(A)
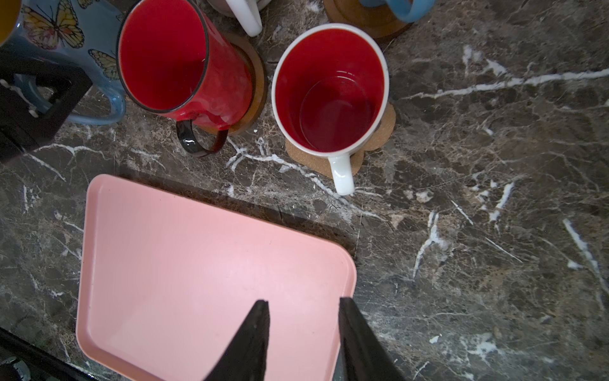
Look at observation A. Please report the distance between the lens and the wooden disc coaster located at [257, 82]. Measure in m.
0.241 m.
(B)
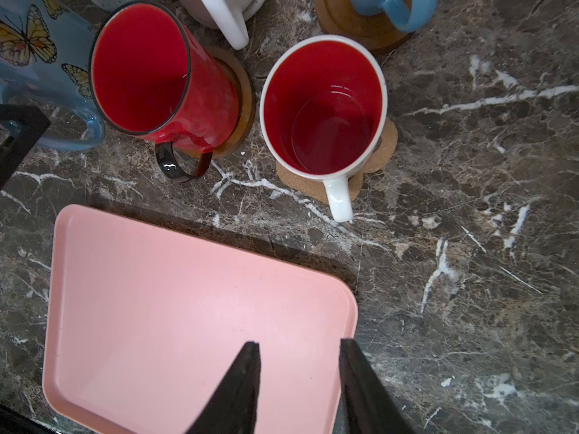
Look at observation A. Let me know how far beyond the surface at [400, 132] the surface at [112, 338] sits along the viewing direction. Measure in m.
0.099 m.
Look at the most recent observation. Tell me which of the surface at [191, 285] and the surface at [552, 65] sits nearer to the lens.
The surface at [552, 65].
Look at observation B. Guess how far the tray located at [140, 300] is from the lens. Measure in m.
0.309 m.
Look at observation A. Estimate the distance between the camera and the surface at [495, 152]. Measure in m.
0.208 m.
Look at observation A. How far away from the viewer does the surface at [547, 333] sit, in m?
0.210 m.
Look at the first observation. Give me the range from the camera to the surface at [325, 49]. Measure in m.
0.174 m.
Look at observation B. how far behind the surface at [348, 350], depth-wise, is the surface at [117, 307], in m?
0.234 m.
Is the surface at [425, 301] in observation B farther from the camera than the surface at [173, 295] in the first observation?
No.
